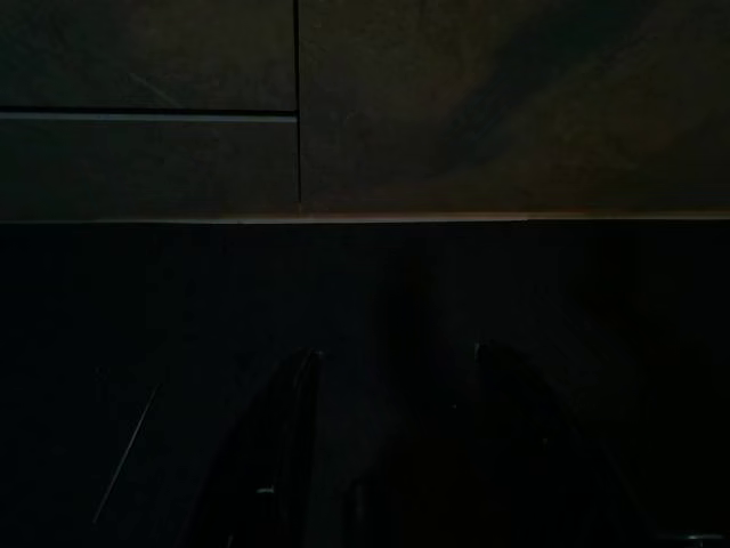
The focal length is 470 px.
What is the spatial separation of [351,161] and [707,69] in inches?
12.13

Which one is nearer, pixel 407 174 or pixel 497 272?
pixel 407 174

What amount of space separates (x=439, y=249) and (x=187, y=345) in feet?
1.359

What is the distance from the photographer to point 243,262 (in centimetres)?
70.7

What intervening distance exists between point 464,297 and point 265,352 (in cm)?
32.1

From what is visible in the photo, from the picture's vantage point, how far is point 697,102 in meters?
0.396

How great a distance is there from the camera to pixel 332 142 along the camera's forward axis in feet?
1.413

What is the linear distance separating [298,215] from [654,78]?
472 mm

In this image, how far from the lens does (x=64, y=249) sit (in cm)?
67.8

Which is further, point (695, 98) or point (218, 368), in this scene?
point (218, 368)

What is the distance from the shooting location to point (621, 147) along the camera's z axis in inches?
18.74

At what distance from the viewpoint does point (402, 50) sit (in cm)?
31.2

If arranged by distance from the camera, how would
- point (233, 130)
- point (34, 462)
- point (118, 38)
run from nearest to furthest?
point (118, 38) < point (233, 130) < point (34, 462)

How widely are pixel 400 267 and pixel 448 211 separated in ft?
0.412

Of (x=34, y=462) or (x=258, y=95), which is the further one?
(x=34, y=462)

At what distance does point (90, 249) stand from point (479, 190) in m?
0.574

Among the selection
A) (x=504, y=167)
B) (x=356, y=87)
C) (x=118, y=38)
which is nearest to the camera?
(x=118, y=38)

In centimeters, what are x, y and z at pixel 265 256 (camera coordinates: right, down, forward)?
(-16.6, -2.4, 71.3)

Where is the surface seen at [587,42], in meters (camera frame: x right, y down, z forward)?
(0.149, -0.158, 0.314)

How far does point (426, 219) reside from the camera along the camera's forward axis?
734 mm

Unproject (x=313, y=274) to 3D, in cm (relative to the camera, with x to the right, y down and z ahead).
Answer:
(-9.2, 0.5, 71.4)

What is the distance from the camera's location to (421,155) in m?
0.471

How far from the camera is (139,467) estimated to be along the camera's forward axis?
0.632 m
